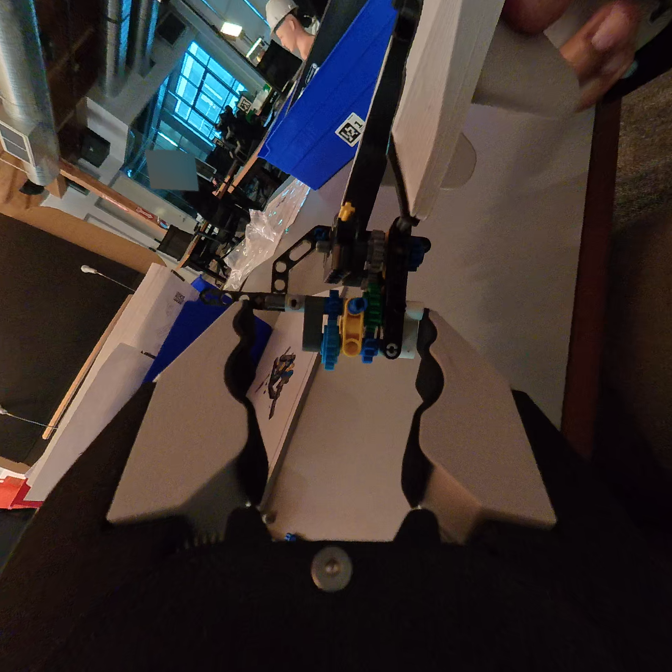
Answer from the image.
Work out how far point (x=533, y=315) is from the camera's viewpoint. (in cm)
Roughly 15.7cm.
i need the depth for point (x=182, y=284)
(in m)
Roughly 0.361m.
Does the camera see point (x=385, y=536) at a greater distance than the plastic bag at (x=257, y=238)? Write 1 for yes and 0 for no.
0
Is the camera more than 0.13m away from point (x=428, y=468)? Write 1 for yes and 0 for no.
0
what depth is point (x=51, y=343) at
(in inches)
Roughly 18.3in.
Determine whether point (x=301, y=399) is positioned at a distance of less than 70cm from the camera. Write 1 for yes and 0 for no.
1
